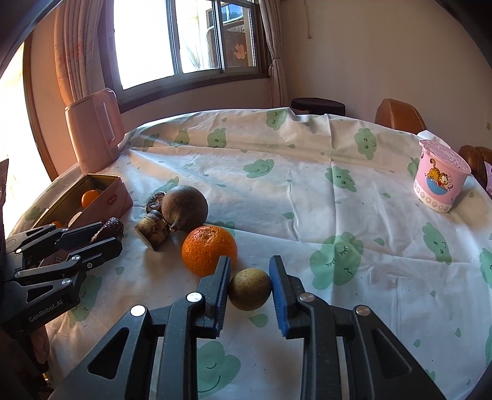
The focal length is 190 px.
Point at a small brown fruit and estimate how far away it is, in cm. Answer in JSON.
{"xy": [250, 288], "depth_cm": 9.7}
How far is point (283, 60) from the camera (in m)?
1.78
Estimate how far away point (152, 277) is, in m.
0.15
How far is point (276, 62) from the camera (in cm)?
166.5
